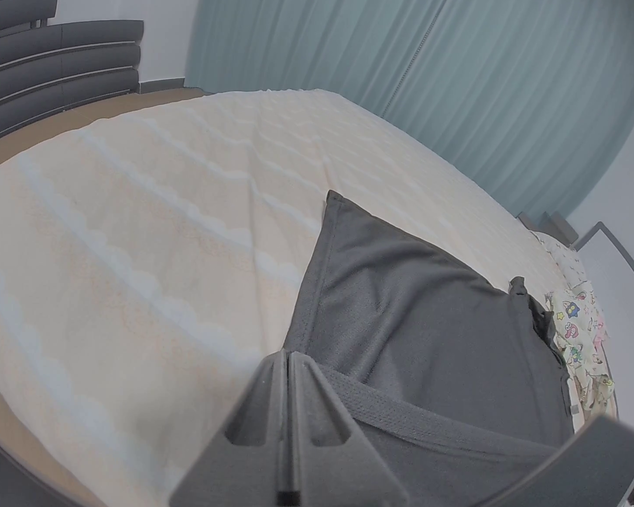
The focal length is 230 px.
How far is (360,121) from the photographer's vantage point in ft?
2.469

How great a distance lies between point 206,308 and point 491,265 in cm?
51.7

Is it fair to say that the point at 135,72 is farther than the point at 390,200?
Yes

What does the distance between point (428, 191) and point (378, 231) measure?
0.336 meters

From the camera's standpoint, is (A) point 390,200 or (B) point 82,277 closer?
(B) point 82,277

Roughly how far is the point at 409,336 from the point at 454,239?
280 millimetres

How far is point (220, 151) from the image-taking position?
0.833ft

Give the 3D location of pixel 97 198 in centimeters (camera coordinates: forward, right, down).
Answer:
(13.2, -18.1, -4.5)

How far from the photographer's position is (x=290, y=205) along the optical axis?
0.792 feet

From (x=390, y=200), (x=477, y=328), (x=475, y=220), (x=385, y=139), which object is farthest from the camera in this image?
(x=385, y=139)

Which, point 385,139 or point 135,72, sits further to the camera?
point 135,72

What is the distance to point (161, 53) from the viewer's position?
1.066 m

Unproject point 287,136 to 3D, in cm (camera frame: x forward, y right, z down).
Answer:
(37.8, -4.9, -21.1)

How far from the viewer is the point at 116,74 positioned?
88.1 centimetres

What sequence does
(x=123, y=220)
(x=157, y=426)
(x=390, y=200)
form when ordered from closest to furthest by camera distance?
1. (x=157, y=426)
2. (x=123, y=220)
3. (x=390, y=200)

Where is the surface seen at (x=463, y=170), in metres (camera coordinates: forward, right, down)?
(1.404, 1.039, -0.557)

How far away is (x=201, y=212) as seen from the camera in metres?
0.180

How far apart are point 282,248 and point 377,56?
1.587 metres

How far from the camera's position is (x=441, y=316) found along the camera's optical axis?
226 millimetres

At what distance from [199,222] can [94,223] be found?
0.085 metres

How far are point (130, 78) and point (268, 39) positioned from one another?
1.033 m

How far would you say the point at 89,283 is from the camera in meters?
0.099

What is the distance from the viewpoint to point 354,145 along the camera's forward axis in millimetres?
503
